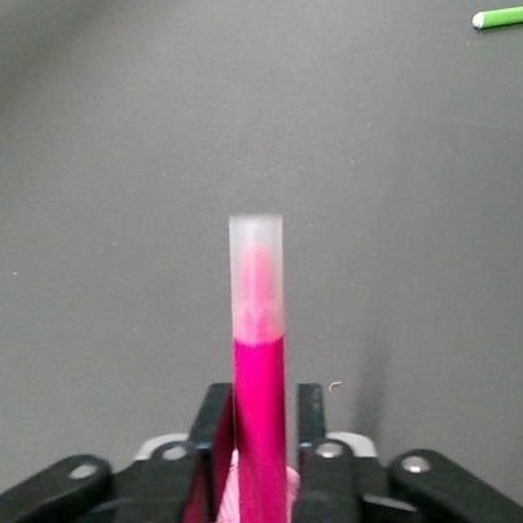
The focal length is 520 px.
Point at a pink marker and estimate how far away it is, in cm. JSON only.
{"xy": [256, 236], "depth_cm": 37.3}
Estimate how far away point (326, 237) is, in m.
0.368
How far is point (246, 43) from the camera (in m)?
0.529
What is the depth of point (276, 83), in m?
0.486
